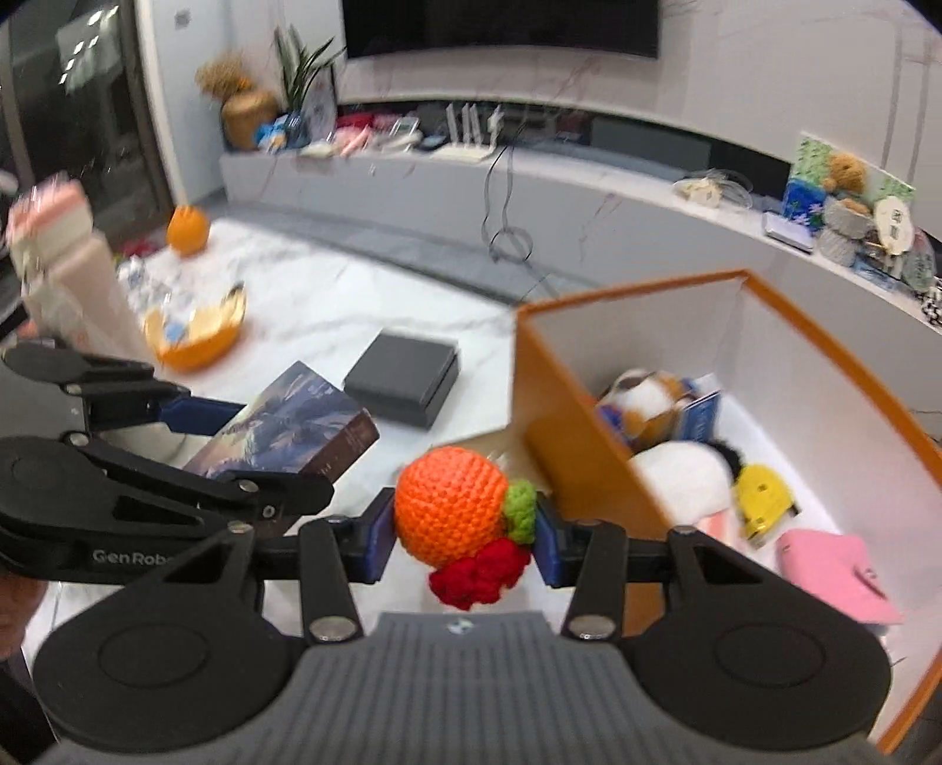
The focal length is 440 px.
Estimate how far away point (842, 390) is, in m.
0.22
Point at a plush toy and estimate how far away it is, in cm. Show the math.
Position in the image: (465, 521)
Opposite edges: (395, 492), (526, 565)
Apparent span = sqrt((526 - 395)^2 + (565 - 492)^2) = 150 px
Physical span: about 4.3 cm
Depth = focal length * physical span / apparent span = 440 * 4.3 / 150 = 12.6 cm
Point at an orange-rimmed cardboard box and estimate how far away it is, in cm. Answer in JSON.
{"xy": [802, 405], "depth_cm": 26.4}
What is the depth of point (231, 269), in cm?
57.2
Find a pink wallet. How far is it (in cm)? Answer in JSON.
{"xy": [819, 551], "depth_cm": 20.5}
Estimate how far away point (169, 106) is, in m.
1.66
